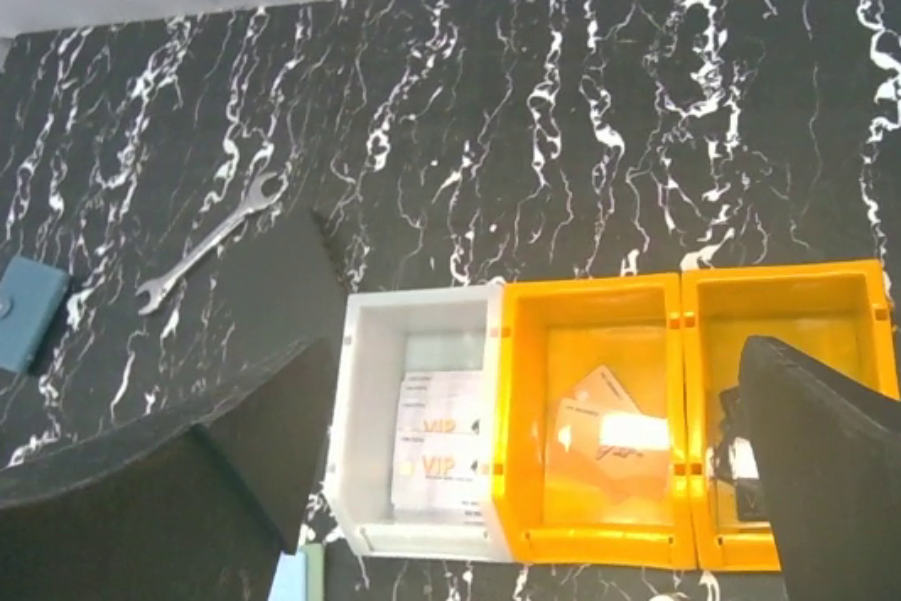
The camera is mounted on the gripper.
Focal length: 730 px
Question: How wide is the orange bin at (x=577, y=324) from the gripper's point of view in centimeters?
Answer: 11.8 cm

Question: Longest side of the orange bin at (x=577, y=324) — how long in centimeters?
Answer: 18.0 cm

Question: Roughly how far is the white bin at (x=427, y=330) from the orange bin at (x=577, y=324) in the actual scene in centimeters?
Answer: 12.9 cm

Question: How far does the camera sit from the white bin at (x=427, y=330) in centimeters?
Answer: 59.4 cm

